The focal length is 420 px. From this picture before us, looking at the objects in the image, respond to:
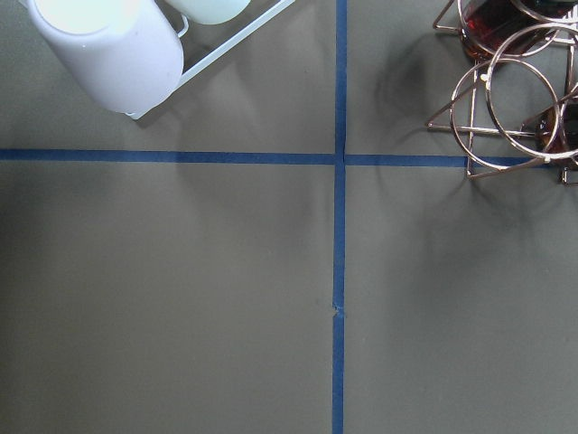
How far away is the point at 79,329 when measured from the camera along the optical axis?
36.8 cm

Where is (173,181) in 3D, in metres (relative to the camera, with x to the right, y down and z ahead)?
(-0.102, -0.034, 0.373)

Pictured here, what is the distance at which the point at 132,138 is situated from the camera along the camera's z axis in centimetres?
37.3

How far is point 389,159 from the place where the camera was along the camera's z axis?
1.237ft

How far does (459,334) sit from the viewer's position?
37.4 centimetres

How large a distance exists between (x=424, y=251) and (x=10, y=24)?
1.386ft

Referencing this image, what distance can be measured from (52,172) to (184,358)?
20.1 centimetres

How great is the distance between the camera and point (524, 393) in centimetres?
37.4

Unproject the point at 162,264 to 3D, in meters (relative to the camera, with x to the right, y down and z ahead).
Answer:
(-0.112, 0.040, 0.371)

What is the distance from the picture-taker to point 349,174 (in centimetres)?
37.6

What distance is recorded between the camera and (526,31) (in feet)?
0.931

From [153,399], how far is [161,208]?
0.549ft

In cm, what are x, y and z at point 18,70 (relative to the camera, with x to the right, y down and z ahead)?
(-24.1, -13.3, 37.2)

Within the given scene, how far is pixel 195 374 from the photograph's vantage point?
36.9 cm

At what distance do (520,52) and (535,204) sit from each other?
13.2 centimetres

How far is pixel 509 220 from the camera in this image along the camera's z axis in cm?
37.8

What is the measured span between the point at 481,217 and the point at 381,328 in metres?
0.134

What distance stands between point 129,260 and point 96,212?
0.171 ft
